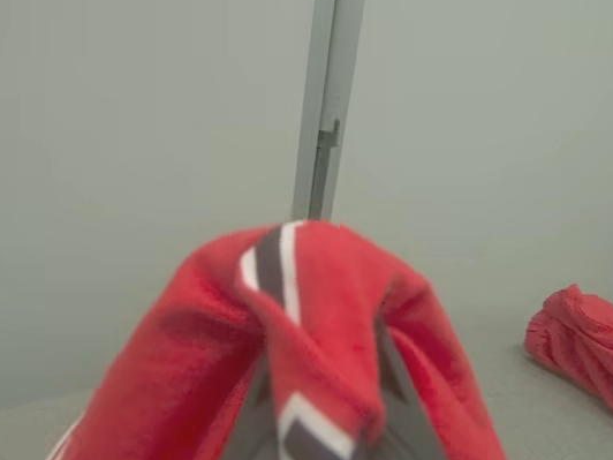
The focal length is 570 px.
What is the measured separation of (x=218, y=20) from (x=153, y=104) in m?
0.112

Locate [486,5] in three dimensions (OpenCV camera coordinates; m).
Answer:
(0.250, -0.311, 0.796)

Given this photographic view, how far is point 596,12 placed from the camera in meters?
0.909

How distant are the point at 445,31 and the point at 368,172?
21.5cm

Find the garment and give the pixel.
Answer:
(305, 344)

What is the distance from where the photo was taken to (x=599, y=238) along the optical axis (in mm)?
1200

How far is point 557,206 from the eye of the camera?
1.072 metres

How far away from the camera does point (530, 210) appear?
103.6 cm

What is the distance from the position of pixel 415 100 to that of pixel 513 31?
0.630 feet

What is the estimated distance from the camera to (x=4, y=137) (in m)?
0.555

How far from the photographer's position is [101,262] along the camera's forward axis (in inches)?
25.51

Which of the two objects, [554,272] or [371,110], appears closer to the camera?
[371,110]

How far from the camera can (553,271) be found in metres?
1.156

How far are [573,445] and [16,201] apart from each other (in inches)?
21.51

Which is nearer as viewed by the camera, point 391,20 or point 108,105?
point 108,105

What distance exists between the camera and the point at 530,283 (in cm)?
113.3

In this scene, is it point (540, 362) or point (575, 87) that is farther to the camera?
point (575, 87)

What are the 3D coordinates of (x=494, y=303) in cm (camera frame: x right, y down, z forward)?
(37.1, 14.5, 109.6)
